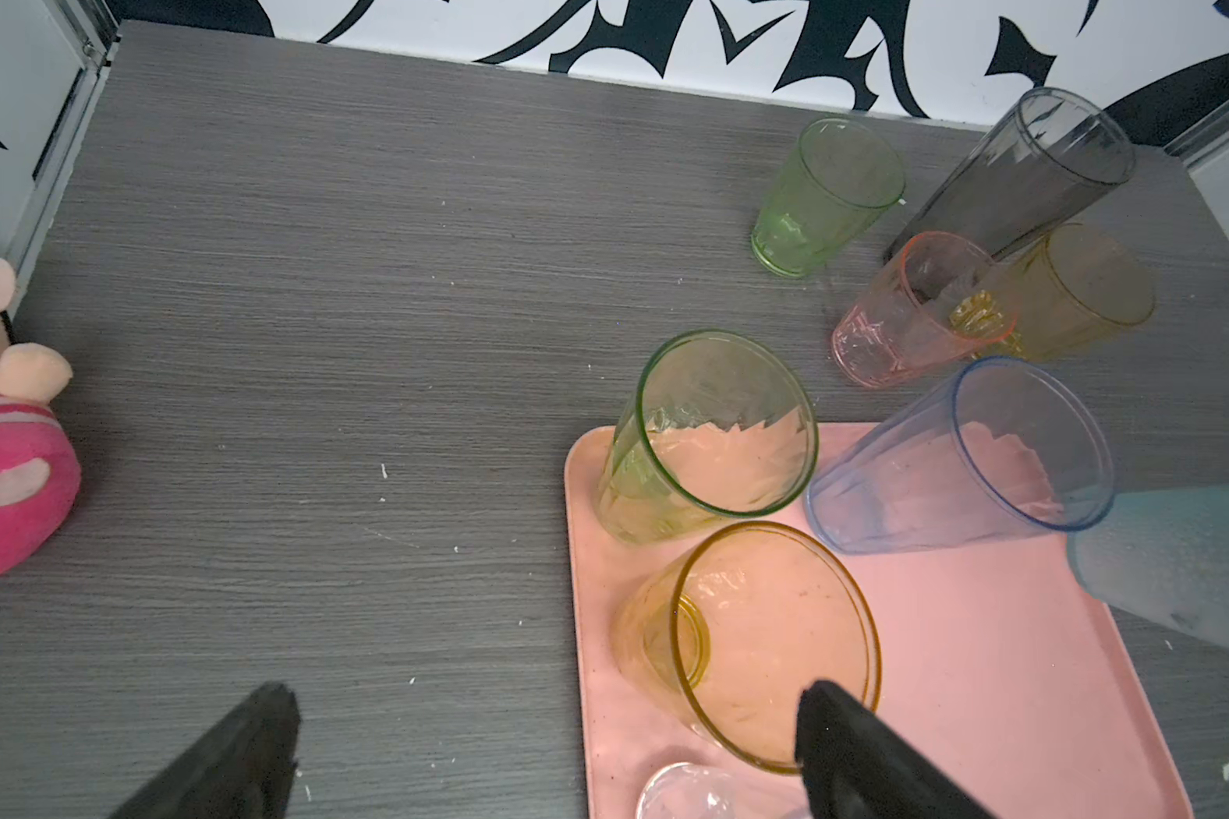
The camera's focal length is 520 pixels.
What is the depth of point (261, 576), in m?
0.310
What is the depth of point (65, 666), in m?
0.281
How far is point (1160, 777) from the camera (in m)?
0.332
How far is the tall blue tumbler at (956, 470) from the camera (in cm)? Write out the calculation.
Actual size ≈ 8.2 cm
Edges: (946, 381), (966, 544)
Size in the image = √((966 − 946)² + (544 − 381)²) = 164 px
Depth = focal length × actual size / size in the image = 520 × 8.2 / 164 = 26.0 cm
